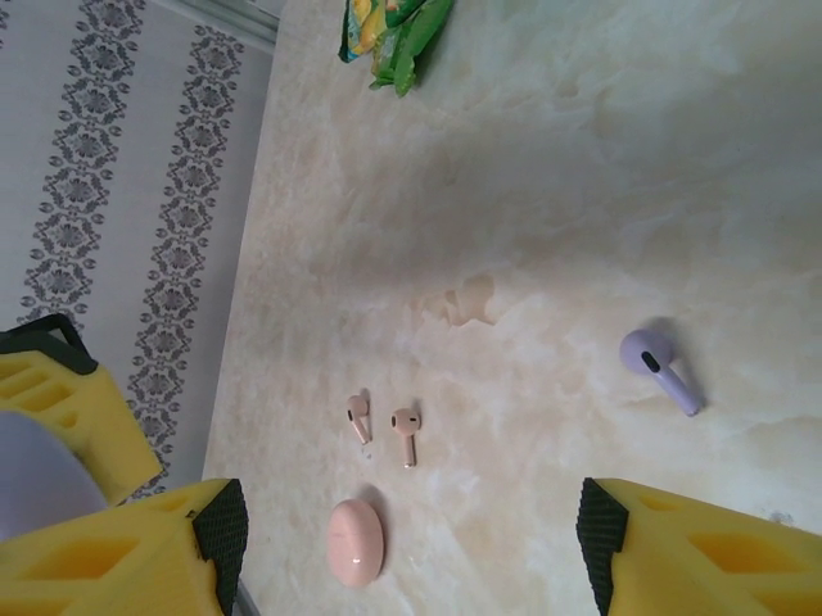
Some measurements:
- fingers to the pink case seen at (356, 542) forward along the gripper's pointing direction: 13.2 centimetres
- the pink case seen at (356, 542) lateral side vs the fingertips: Left
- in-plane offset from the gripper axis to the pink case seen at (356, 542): Left: 3.1 centimetres; down: 16.9 centimetres
